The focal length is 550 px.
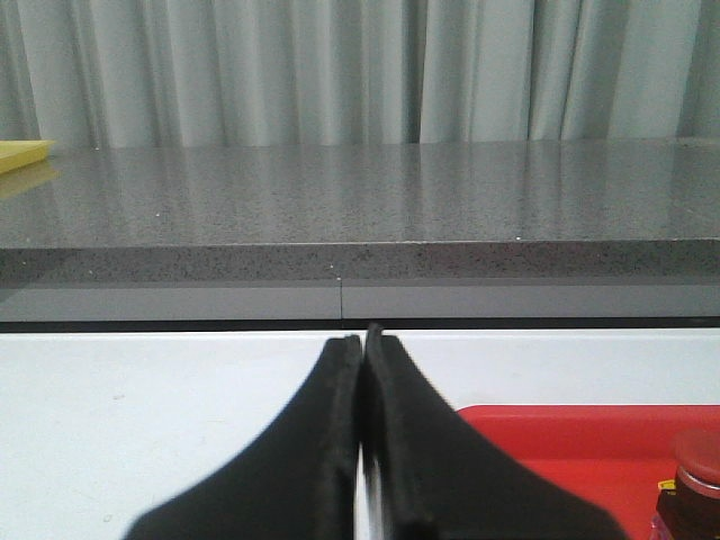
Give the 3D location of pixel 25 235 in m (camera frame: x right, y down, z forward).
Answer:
(-0.365, -0.010, 0.606)

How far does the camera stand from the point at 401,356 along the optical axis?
11.0 cm

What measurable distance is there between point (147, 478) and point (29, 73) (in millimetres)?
1031

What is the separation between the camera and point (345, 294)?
22.54 inches

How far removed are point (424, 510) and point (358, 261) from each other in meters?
0.491

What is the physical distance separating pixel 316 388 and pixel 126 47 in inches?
46.79

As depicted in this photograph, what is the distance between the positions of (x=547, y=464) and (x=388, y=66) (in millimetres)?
884

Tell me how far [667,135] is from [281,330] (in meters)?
0.937

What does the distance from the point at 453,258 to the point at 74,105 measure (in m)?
0.976

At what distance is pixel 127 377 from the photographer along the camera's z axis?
1.674ft

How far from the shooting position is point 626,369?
1.620ft

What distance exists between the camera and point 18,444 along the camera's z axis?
42.6 centimetres

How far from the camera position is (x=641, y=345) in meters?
0.529

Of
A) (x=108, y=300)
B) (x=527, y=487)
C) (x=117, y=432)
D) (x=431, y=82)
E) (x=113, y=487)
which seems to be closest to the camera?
(x=527, y=487)

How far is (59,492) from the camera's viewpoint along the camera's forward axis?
14.87 inches

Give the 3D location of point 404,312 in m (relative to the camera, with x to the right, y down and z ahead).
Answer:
(0.046, 0.071, 0.580)

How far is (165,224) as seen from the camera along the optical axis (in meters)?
0.632

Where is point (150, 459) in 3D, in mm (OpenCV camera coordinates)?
(-154, 156, 405)

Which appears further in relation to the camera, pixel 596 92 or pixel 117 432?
pixel 596 92

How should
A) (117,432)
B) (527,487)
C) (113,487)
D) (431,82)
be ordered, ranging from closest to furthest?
(527,487)
(113,487)
(117,432)
(431,82)

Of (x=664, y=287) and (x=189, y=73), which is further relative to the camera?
(x=189, y=73)

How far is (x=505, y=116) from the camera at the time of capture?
1116 mm

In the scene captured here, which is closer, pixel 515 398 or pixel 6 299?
pixel 515 398
